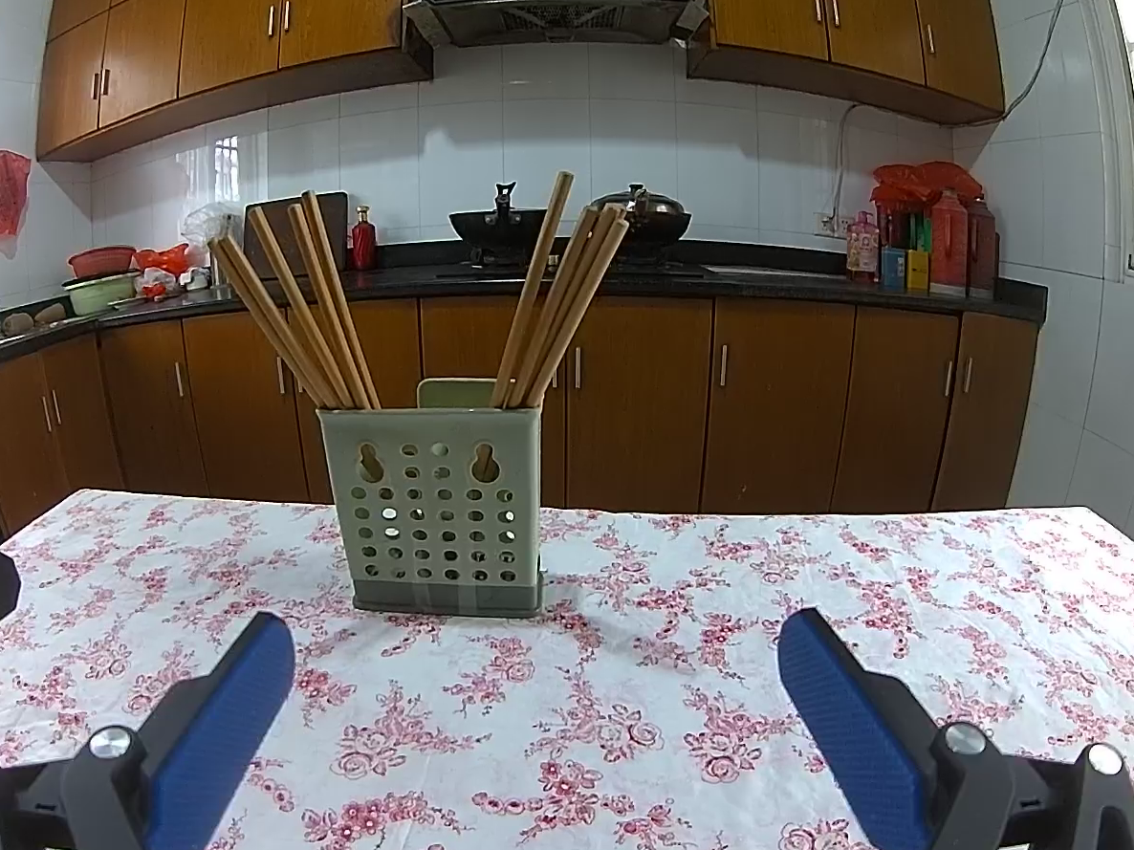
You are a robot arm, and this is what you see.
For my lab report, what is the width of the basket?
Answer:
128 millimeters
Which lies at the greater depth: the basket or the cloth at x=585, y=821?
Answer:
the basket
